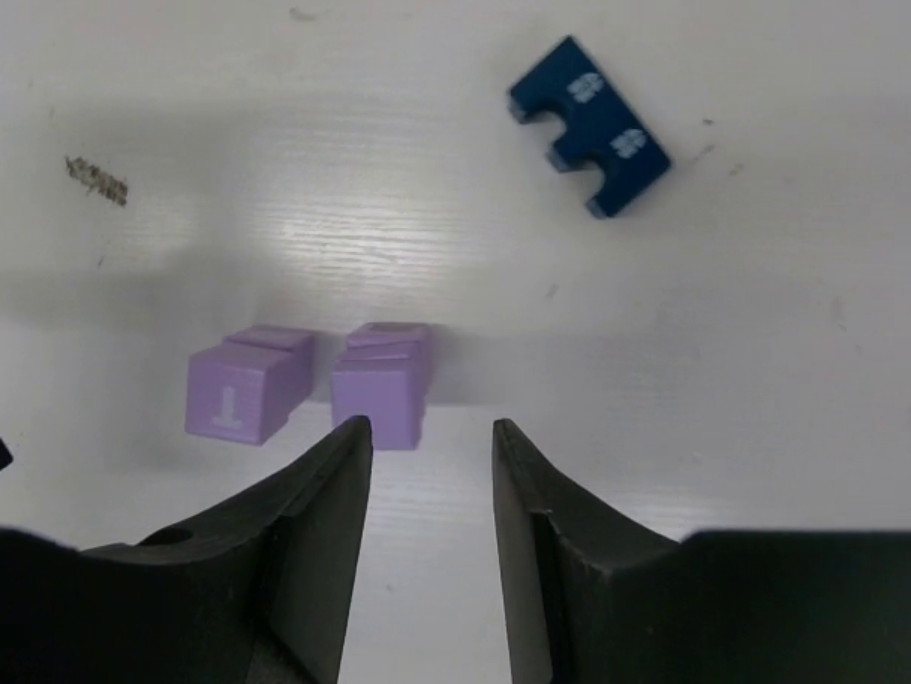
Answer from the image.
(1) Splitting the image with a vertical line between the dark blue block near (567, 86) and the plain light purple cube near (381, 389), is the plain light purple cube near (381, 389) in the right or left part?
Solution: left
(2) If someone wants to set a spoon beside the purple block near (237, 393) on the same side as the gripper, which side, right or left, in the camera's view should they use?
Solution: right
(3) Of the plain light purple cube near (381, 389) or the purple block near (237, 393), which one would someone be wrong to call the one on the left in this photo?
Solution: the plain light purple cube
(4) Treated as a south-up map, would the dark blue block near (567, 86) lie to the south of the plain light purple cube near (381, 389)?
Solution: yes
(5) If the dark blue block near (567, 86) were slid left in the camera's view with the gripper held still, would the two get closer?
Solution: yes
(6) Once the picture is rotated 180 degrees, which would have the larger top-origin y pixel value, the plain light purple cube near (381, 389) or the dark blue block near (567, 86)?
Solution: the dark blue block
